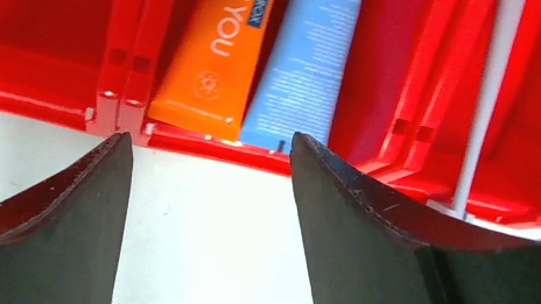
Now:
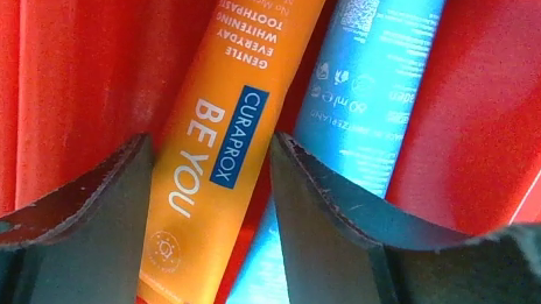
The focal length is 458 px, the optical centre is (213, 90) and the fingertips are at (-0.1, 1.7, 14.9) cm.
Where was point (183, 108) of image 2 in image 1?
out of view
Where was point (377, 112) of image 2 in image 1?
out of view
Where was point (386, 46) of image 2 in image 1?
out of view
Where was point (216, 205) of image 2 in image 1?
[250, 41]
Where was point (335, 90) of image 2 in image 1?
out of view
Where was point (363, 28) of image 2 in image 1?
out of view
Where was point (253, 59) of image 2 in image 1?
out of view
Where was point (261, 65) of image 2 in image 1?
out of view
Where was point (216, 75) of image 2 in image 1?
out of view
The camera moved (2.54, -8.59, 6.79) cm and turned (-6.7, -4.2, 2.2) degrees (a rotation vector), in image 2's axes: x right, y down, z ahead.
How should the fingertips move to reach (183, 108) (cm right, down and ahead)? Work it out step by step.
Same point in image 1: out of view, so can't triangulate
Depth by eye ~ 13.8 cm
Right of the camera = (x - centre x) * depth / focal length = (183 - 213) * 13.8 / 458 = -0.9 cm
Down from the camera = (y - centre y) * depth / focal length = (108 - 90) * 13.8 / 458 = 0.5 cm
From the fingertips = (right, down, depth) - fingertips = (-0.9, 0.5, 13.8) - (-0.1, 1.7, 14.9) = (-0.8, -1.2, -1.1) cm
Is that point where the fingertips would close? maybe
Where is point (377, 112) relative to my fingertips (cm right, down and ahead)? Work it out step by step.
Same point in image 1: out of view, so can't triangulate
Depth by eye ~ 13.6 cm
Right of the camera = (x - centre x) * depth / focal length = (377 - 213) * 13.6 / 458 = 4.9 cm
Down from the camera = (y - centre y) * depth / focal length = (112 - 90) * 13.6 / 458 = 0.7 cm
From the fingertips = (right, down, depth) - fingertips = (4.9, 0.7, 13.6) - (-0.1, 1.7, 14.9) = (5.0, -1.0, -1.3) cm
Is that point where the fingertips would close? no
